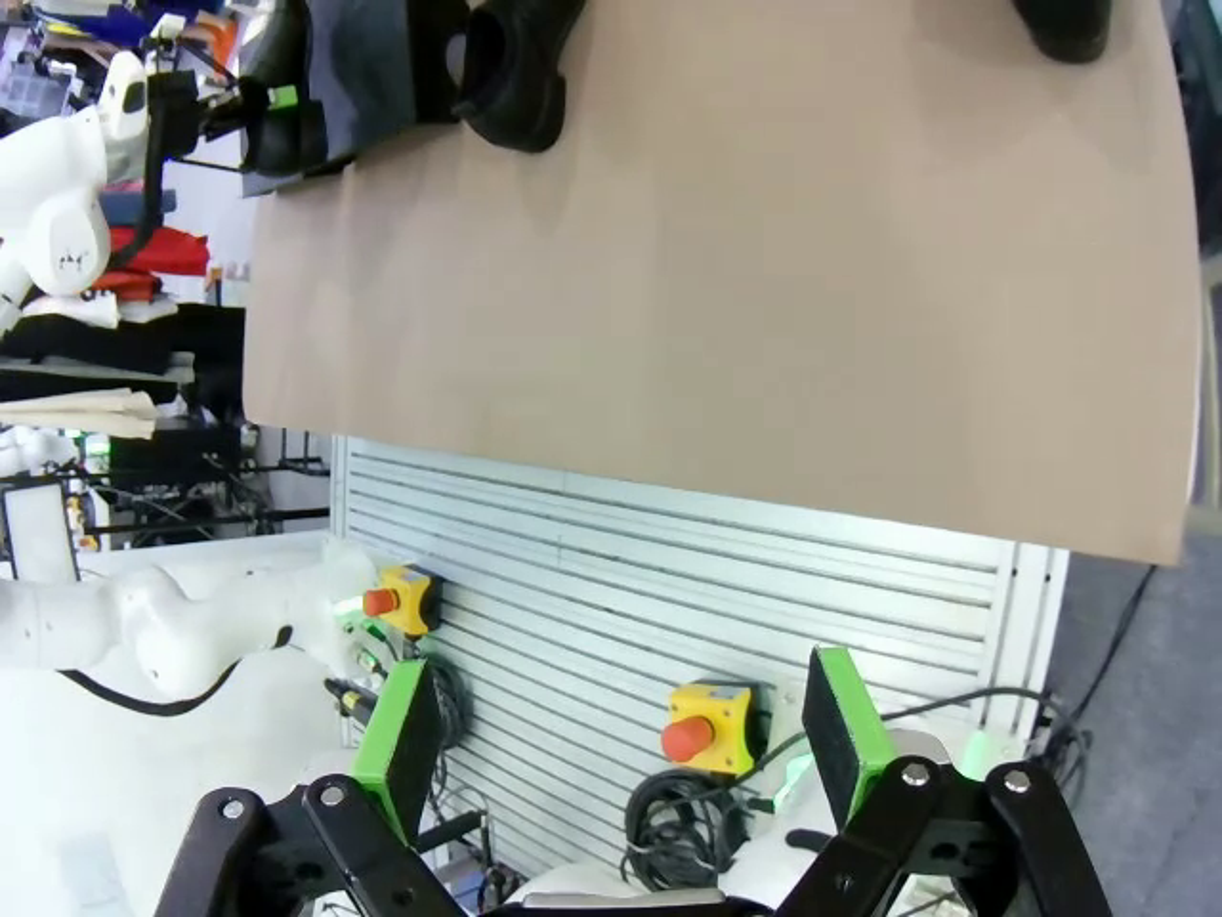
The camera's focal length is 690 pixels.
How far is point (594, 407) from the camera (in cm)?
58.2
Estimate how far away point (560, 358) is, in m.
0.602
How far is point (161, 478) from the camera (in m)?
2.693
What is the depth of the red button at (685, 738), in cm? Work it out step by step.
Actual span ≈ 4.9 cm
Edge pixels: (662, 750), (710, 726)
Apparent span = √((710 - 662)² + (750 - 726)²) = 54 px
Depth = focal length × actual span / apparent span = 690 × 4.9 / 54 = 62.6 cm
